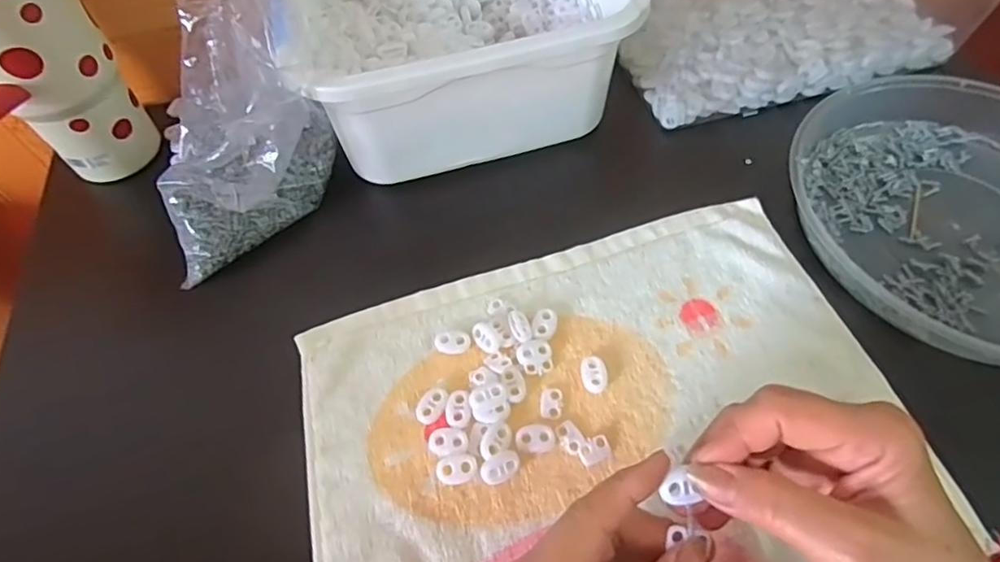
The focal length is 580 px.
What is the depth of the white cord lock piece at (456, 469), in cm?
32.5
